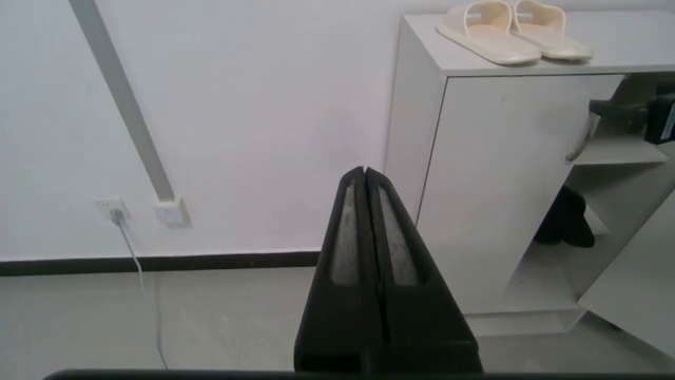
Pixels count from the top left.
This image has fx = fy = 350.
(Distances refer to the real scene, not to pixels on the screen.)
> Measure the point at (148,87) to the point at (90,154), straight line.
20.6 centimeters
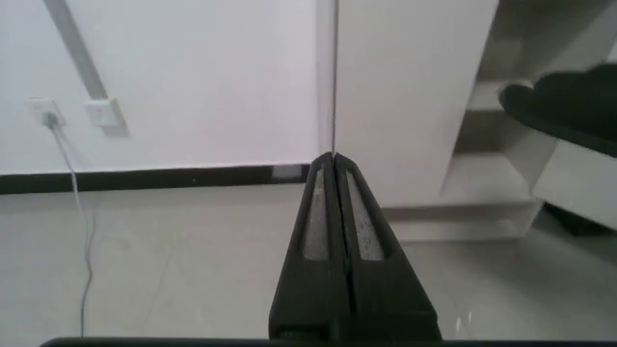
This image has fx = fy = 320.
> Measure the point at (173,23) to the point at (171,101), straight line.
16.1 centimeters
